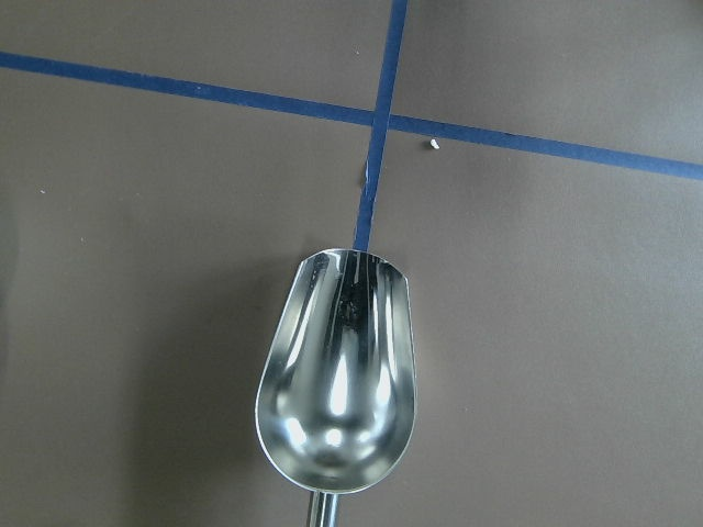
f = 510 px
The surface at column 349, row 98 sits 343 millimeters from the camera.
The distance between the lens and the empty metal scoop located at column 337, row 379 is 322 millimeters.
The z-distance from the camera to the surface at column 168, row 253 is 343 millimeters.
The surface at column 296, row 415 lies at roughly 319 millimeters from the camera.
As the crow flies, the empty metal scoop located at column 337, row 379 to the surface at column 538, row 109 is 226 millimeters.
